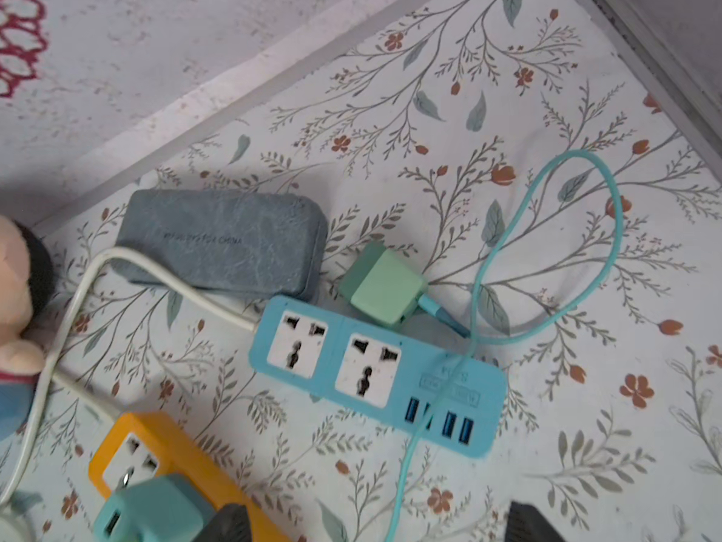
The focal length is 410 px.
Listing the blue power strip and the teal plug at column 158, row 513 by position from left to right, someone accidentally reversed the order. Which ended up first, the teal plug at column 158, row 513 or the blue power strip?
the blue power strip
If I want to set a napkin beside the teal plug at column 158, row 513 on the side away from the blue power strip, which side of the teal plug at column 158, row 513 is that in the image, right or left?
left
